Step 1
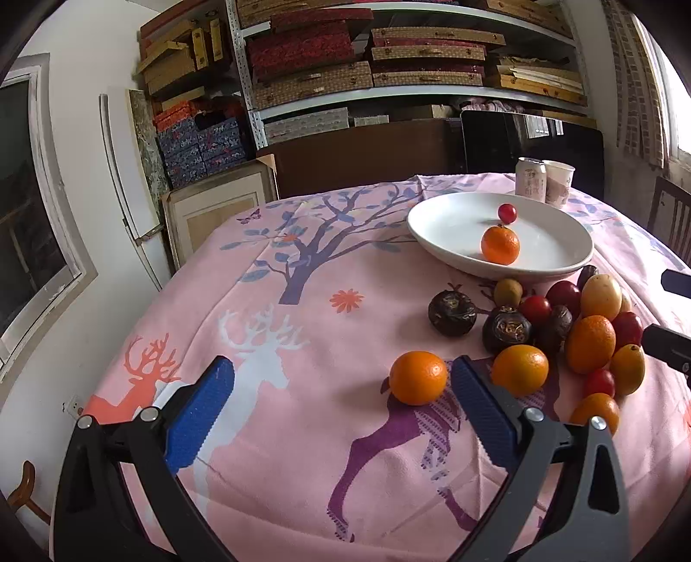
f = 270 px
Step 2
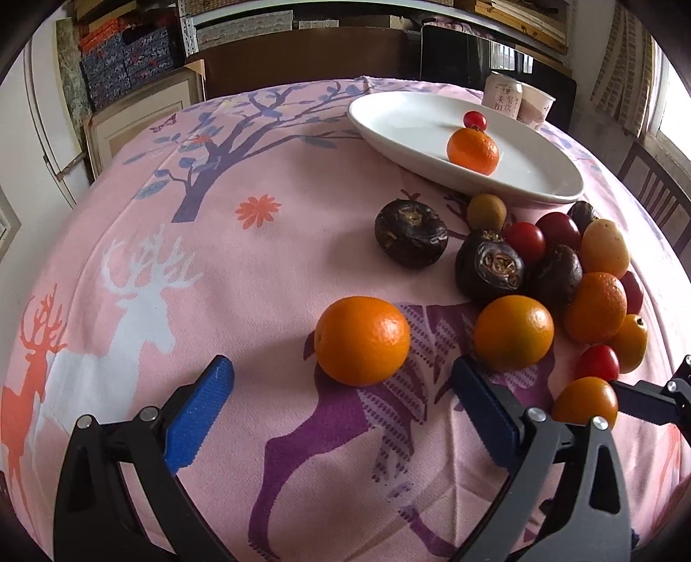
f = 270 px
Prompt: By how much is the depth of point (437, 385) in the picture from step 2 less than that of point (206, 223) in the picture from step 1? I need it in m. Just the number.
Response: 1.05

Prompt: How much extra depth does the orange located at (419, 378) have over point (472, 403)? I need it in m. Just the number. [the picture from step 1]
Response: 0.06

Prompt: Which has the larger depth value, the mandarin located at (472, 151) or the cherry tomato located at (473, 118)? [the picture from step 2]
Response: cherry tomato

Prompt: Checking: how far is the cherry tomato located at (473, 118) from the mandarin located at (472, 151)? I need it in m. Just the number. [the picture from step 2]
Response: 0.14

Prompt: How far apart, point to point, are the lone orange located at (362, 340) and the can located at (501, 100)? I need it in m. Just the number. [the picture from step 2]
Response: 0.43

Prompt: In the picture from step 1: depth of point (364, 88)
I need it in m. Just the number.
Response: 0.92

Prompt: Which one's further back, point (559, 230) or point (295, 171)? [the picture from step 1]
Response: point (295, 171)

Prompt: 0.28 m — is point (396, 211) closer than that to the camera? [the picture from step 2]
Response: yes

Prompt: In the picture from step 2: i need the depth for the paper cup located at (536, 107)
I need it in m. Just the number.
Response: 0.27

